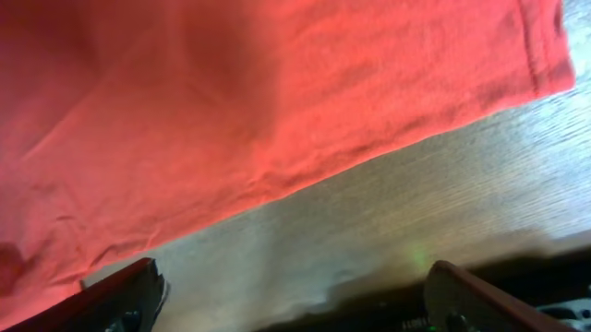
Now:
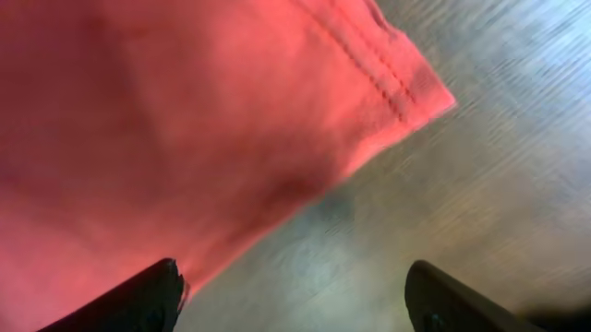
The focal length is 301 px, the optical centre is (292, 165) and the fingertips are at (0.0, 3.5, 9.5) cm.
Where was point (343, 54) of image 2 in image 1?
[522, 37]
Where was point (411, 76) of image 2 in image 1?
[556, 64]
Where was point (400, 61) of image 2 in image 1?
[554, 52]
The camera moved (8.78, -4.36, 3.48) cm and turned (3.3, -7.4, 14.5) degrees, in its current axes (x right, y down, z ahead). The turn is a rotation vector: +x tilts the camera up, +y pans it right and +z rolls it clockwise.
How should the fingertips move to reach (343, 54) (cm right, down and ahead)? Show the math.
In image 1: (522, 37)
Lens distortion: small
Corrected for the turn = (522, 37) rotated by (-3.3, 7.4, -14.5) degrees = (539, -18)
Parallax in x = 539 - 343 = 196 px
Pixels from centre = 539 - 292 = 247 px
Depth = (focal length · move right - pixels from centre · move ahead) / parallax = (301 · 8.78 - 247 · 3.48) / 196 = (2642.78 - 859.56) / 196 = 1783.22 / 196 = 9.1 cm
Right of the camera = (x - centre x) · depth / focal length = (343 - 292) · 9.1 / 301 = 1.5 cm
Down from the camera = (y - centre y) · depth / focal length = (54 - 165) · 9.1 / 301 = -3.4 cm
From the fingertips = (right, down, depth) - fingertips = (1.5, -3.4, 9.1) - (0.0, 3.5, 9.5) = (1.5, -6.9, -0.4) cm
Is that point where the fingertips would close? no
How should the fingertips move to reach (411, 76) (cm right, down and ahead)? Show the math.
In image 1: (556, 64)
Lens distortion: small
Corrected for the turn = (556, 64) rotated by (-3.3, 7.4, -14.5) degrees = (588, -2)
Parallax in x = 588 - 411 = 177 px
Pixels from centre = 588 - 292 = 296 px
Depth = (focal length · move right - pixels from centre · move ahead) / parallax = (301 · 8.78 - 296 · 3.48) / 177 = (2642.78 - 1030.08) / 177 = 1612.7 / 177 = 9.1 cm
Right of the camera = (x - centre x) · depth / focal length = (411 - 292) · 9.1 / 301 = 3.6 cm
Down from the camera = (y - centre y) · depth / focal length = (76 - 165) · 9.1 / 301 = -2.7 cm
From the fingertips = (right, down, depth) - fingertips = (3.6, -2.7, 9.1) - (0.0, 3.5, 9.5) = (3.6, -6.2, -0.4) cm
Is that point where the fingertips would close? no
